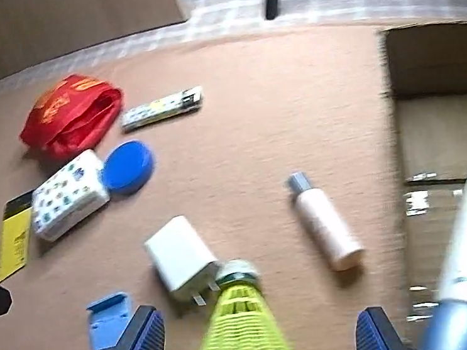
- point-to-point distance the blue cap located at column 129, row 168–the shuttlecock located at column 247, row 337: 0.182 metres
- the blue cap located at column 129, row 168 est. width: 0.046 metres
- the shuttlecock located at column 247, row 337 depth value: 0.171 metres
